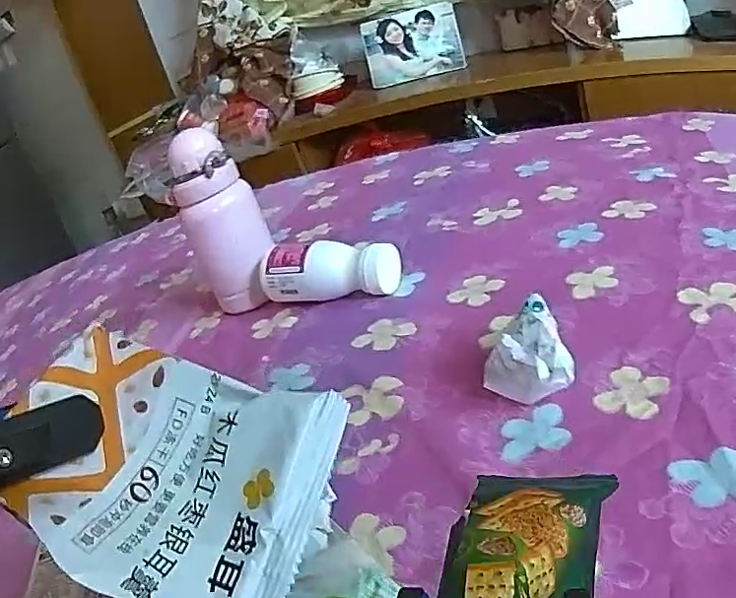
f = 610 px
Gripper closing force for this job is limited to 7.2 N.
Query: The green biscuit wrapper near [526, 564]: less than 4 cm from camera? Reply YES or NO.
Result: NO.
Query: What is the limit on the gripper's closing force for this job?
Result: 7.2 N
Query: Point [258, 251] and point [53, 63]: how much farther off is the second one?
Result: About 142.1 cm further away.
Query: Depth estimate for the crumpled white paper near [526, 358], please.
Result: Looks like 30.9 cm.
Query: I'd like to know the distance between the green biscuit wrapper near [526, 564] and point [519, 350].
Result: Close to 21.5 cm.
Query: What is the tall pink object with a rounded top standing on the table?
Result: A pink bottle
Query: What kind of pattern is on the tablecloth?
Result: Blue and cream flowers
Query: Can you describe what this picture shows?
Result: A table with a floral purple-pink cloth holds a pink bottle, a white bottle on its side, a crumpled white object and some food packets, with a framed photo on a wooden cabinet behind.
